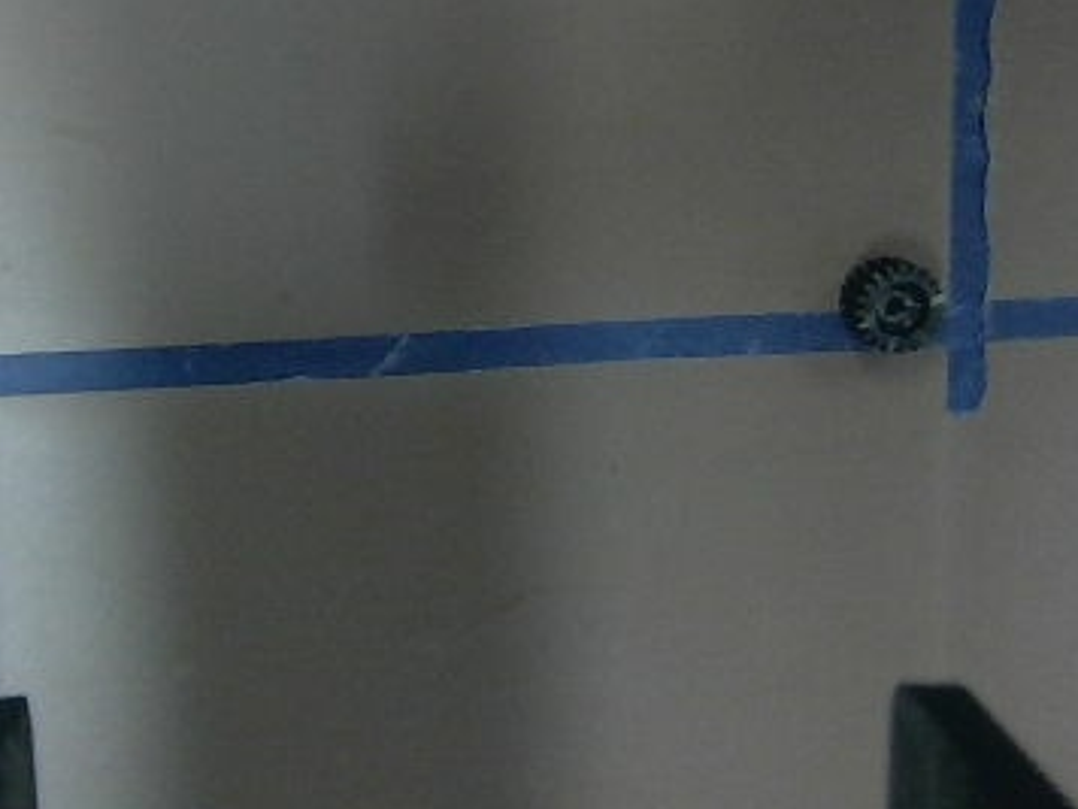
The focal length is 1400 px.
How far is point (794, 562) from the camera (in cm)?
34.4
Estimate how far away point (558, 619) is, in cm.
34.3
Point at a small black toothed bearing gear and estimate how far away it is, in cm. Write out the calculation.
Position in the image: (891, 295)
Endpoints: (840, 304), (943, 304)
Size in the image = 943 − 840 = 103 px
Physical size ≈ 2.4 cm
Distance from the camera = focal length × physical size ÷ size in the image = 1400 × 2.4 ÷ 103 = 32.6 cm
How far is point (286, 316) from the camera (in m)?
0.33
